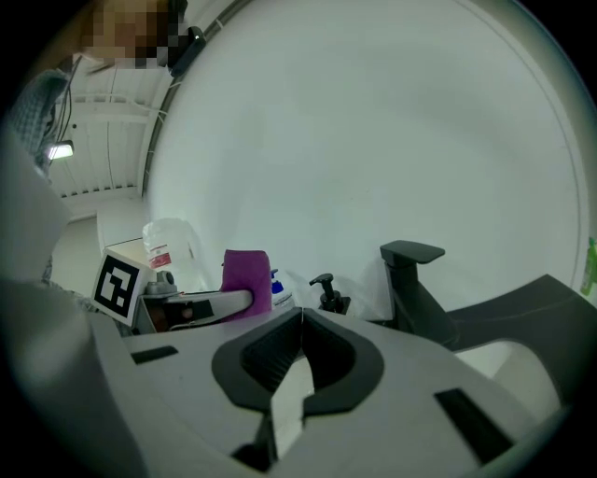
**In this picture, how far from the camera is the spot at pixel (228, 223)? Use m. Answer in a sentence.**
In camera coordinates, the spot at pixel (228, 223) has a depth of 0.477 m.

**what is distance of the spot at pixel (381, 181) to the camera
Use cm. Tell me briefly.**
The spot at pixel (381, 181) sits 22.8 cm from the camera.

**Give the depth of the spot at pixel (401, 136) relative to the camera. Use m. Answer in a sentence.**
The camera is separated from the spot at pixel (401, 136) by 0.190 m.

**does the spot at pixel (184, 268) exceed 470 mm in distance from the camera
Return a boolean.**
True

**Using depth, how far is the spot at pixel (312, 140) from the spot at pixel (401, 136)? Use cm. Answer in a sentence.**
A string stretched from the spot at pixel (312, 140) to the spot at pixel (401, 136) would measure 18.0 cm.

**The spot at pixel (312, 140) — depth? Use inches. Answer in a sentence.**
The spot at pixel (312, 140) lies at roughly 10.8 in from the camera.

